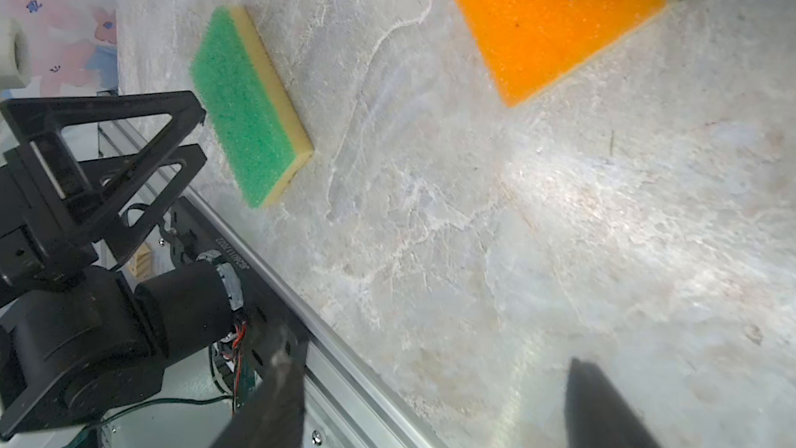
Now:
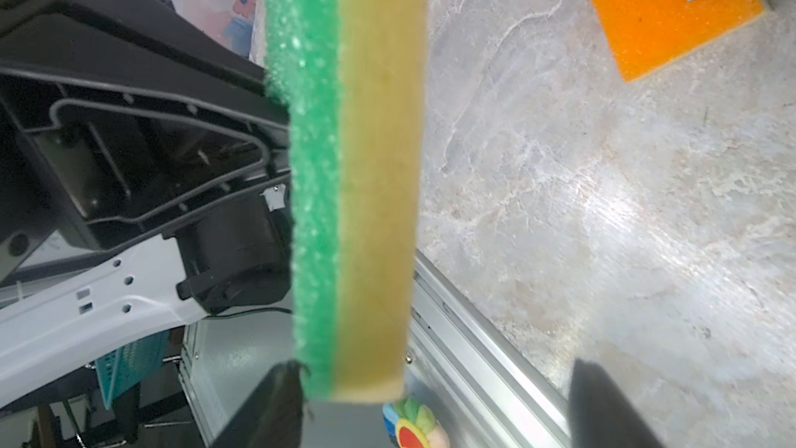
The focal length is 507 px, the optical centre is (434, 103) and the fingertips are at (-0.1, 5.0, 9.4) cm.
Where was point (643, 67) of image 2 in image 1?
[527, 87]
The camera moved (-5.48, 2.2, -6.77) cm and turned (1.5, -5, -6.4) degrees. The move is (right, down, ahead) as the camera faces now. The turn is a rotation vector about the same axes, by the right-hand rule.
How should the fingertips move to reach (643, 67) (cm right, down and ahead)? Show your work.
Same point in image 1: (527, 87)
Lens distortion: small
Corrected for the turn = (527, 87) rotated by (-1.5, 5, 6.4) degrees = (574, 113)
Shift in x = 574 - 643 = -69 px
Pixels from centre = 574 - 434 = 140 px
Depth = (focal length · move right - pixels from centre · move ahead) / shift = (507 · (-5.48) - 140 · (-6.77)) / (-69) = (-2778.36 - (-947.8)) / (-69) = -1830.56 / (-69) = 26.5 cm
Right of the camera = (x - centre x) · depth / focal length = (643 - 434) · 26.5 / 507 = 10.9 cm
Down from the camera = (y - centre y) · depth / focal length = (67 - 103) · 26.5 / 507 = -1.9 cm
From the fingertips = (right, down, depth) - fingertips = (10.9, -1.9, 26.5) - (-0.1, 5.0, 9.4) = (11.0, -6.9, 17.1) cm
Between the fingers? no
